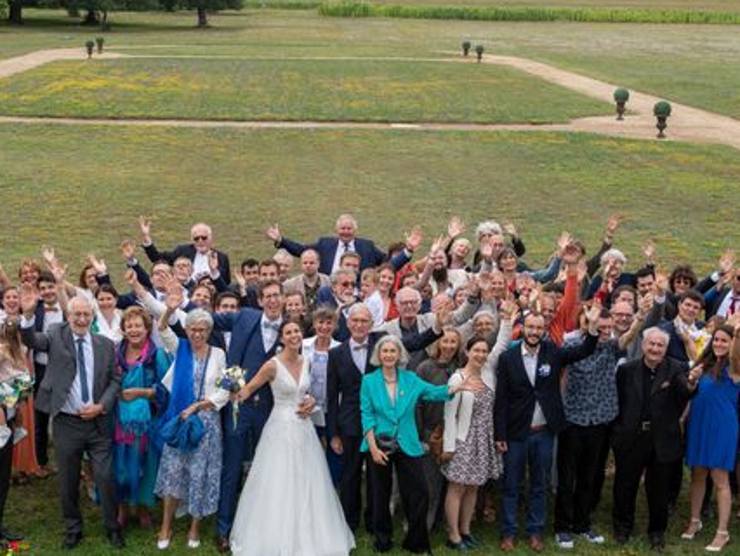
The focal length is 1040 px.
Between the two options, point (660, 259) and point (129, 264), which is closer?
point (129, 264)

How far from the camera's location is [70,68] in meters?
47.7

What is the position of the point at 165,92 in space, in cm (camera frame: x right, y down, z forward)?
(-792, -717, 4006)

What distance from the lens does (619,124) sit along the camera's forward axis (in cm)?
3492

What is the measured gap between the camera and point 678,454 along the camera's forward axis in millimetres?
8528

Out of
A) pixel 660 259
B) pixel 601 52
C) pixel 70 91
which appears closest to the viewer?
pixel 660 259

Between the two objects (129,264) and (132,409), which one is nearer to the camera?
(132,409)

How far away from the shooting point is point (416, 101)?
3958 centimetres

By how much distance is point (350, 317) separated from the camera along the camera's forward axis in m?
8.30

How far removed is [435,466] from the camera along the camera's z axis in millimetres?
8601

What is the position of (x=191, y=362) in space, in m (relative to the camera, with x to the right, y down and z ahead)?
(-1.44, 0.68, 8.32)

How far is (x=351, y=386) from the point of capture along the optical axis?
8291 mm

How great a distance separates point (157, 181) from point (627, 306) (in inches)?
698

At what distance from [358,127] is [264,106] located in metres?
5.06

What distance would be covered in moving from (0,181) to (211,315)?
56.4 ft

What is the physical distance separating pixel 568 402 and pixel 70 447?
4062 millimetres

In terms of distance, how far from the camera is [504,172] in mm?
26963

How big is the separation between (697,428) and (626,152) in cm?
2238

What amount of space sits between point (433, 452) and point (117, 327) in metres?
3.04

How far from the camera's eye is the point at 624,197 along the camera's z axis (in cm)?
2445

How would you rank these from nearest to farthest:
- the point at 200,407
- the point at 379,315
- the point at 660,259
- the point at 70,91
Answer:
the point at 200,407
the point at 379,315
the point at 660,259
the point at 70,91

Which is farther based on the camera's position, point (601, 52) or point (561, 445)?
point (601, 52)

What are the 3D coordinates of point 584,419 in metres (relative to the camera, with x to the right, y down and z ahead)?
(1.75, 1.16, 8.54)
